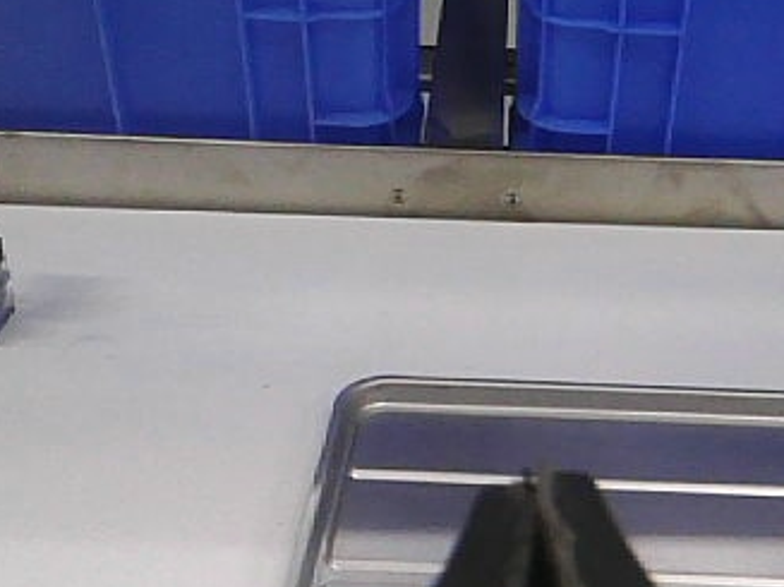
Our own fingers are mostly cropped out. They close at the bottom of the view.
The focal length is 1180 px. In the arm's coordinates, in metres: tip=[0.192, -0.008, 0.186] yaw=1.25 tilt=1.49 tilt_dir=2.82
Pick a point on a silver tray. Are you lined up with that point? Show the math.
Silver tray: at (703, 540)
Where the gripper would land if lowered vertically: below the image
Error right in the image ≈ 0.057 m
Error up in the image ≈ 0.215 m
Image right, in the arm's axes = (cos(yaw), sin(yaw)) = (cos(1.25), sin(1.25)) = (0.315, 0.949)
Image up, in the arm's axes = (-sin(yaw), cos(yaw)) = (-0.949, 0.315)
Move = error right * image right + error up * image up = 0.057 * (0.315, 0.949) + 0.215 * (-0.949, 0.315) = (-0.186, 0.122) m
Goal = tip + move = (0.192, -0.008) + (-0.186, 0.122) = (0.006, 0.114) m
Distance to move = sqrt((-0.186)^2 + 0.122^2) = 0.222 m
Lined up (within 0.02 m)? 0.222 >= 0.02, so no
